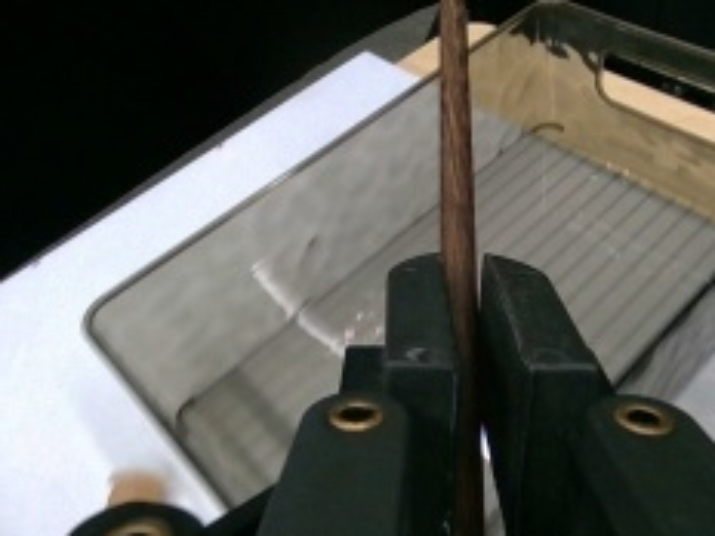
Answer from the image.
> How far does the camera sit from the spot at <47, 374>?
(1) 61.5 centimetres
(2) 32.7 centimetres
(2)
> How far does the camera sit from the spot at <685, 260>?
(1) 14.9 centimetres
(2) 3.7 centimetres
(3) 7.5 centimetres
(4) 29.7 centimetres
(4)
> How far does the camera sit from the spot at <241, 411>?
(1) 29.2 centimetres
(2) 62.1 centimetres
(1)
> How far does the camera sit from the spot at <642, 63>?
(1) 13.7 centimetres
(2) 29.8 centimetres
(2)
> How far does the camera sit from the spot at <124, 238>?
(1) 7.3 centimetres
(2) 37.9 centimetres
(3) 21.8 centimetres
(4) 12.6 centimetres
(2)
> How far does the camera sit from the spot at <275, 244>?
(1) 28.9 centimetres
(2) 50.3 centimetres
(1)
